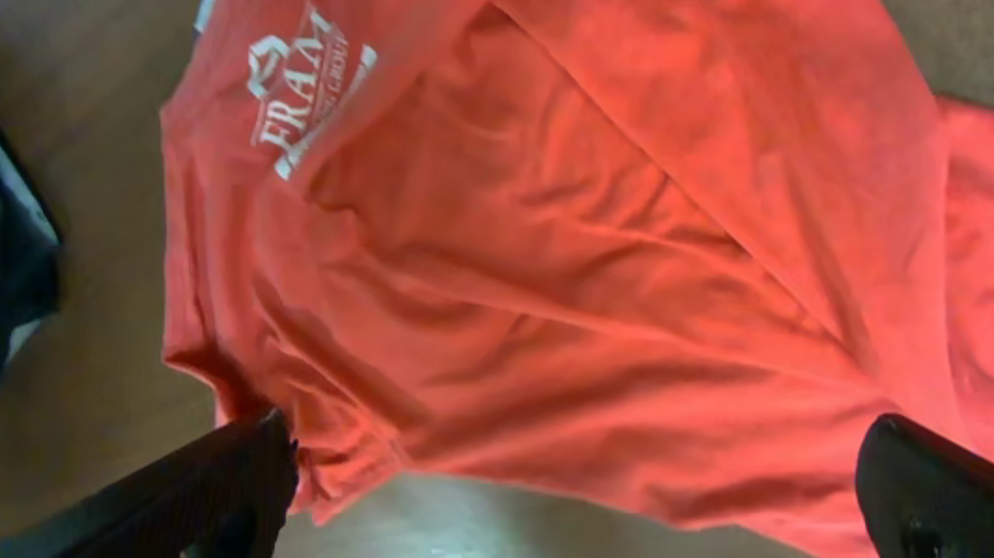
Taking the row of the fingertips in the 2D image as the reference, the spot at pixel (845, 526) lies below it.
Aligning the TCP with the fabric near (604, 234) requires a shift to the right.
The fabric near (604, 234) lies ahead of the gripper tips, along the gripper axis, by 211 mm.
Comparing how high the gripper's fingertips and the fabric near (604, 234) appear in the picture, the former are lower.
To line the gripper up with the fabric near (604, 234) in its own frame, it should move 13 mm right and 66 mm down.
